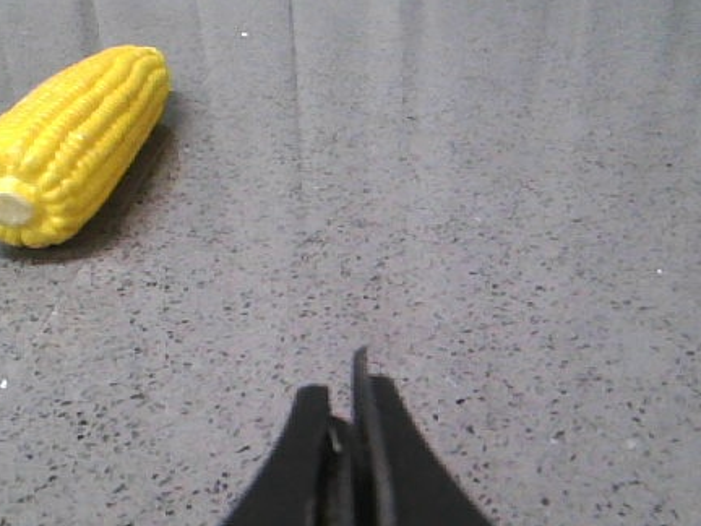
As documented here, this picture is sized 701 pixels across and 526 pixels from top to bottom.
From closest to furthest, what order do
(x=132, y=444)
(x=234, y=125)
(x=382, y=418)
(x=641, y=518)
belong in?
(x=382, y=418) → (x=641, y=518) → (x=132, y=444) → (x=234, y=125)

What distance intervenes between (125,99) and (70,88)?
2.4 centimetres

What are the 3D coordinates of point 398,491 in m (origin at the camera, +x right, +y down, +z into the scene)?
(0.005, 0.024, 0.084)

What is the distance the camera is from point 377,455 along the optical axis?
92mm

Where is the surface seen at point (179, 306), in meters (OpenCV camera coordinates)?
(-0.059, 0.015, 0.276)

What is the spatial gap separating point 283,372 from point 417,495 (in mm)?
165

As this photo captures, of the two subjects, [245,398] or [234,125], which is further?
[234,125]

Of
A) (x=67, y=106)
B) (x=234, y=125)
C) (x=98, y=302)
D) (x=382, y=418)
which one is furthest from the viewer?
(x=234, y=125)

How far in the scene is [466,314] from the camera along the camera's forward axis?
26.9cm

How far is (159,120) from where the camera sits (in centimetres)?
42.1

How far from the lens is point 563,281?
286 millimetres

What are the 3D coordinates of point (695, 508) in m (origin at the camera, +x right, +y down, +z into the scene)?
(0.085, 0.060, 0.203)

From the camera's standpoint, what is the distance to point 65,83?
13.01 inches

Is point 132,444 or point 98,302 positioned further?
point 98,302

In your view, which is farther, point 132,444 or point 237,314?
point 237,314

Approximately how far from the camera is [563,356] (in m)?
0.251

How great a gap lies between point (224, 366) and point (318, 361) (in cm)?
2.9

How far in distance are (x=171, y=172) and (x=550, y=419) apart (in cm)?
21.3

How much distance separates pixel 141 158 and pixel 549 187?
0.620ft

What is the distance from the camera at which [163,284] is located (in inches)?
11.28

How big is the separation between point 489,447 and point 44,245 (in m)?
0.182

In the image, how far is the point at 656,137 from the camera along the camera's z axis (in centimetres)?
39.2

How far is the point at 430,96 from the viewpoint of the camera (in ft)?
1.457
